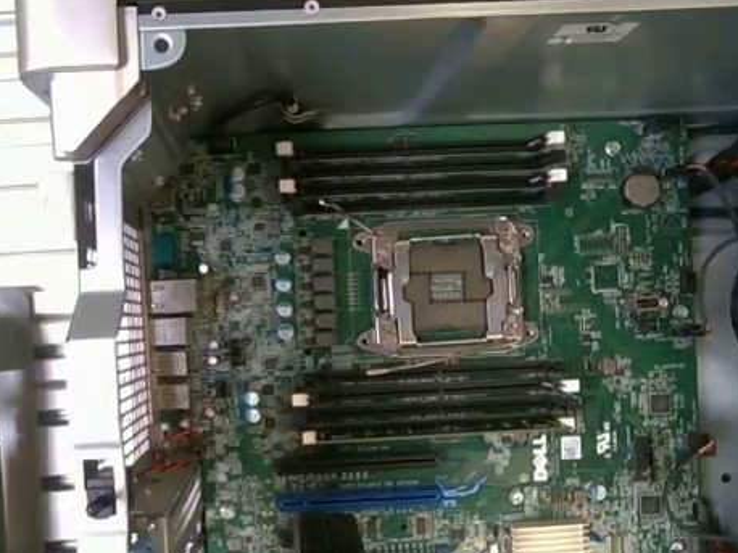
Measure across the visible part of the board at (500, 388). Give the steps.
Real size ≈ 28.6 cm
Edges: (192, 399), (695, 382)
Apparent size = sqrt((695 - 192)^2 + (399 - 382)^2) = 503 px
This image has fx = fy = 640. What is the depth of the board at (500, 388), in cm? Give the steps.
Distance = focal length * real size / apparent size = 640 * 28.6 / 503 = 36.4 cm
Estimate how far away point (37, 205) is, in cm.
37.6
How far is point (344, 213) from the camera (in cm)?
35.4
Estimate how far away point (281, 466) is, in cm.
35.2
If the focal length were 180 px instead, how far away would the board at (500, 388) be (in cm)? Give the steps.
Distance = focal length * real size / apparent size = 180 * 28.6 / 503 = 10.2 cm
